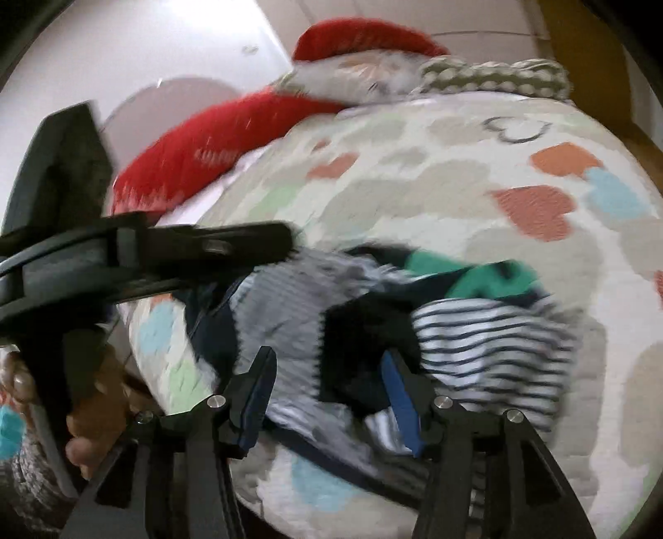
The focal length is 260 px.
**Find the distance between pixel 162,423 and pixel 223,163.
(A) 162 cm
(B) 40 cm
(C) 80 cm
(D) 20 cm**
(C)

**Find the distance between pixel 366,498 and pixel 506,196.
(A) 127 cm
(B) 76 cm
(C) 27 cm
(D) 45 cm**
(C)

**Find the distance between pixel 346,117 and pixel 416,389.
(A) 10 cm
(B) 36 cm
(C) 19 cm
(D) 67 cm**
(D)

